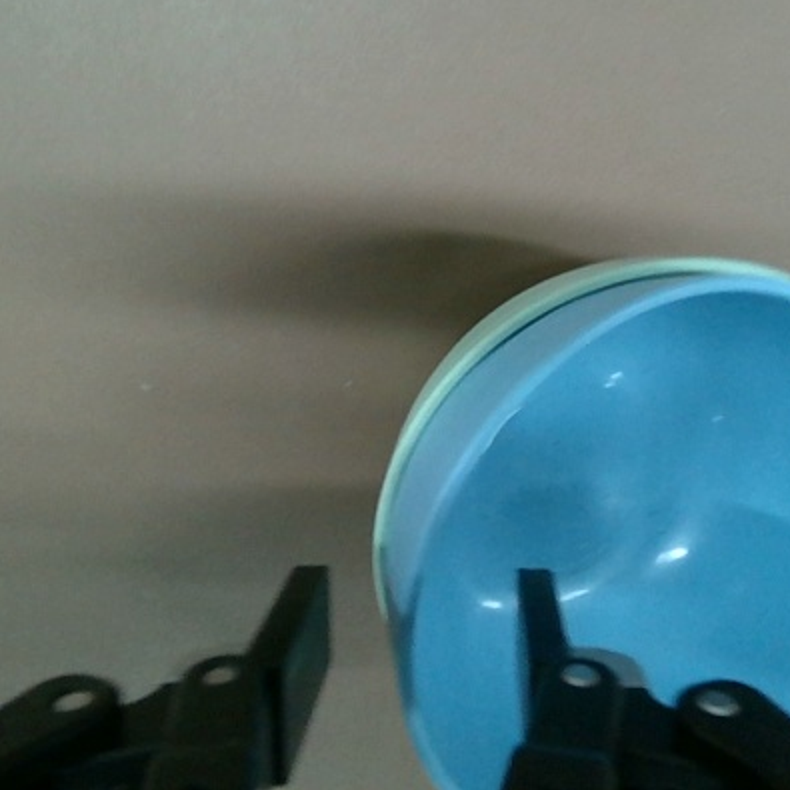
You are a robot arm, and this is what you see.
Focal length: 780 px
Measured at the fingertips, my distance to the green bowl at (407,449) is 35 millimeters.
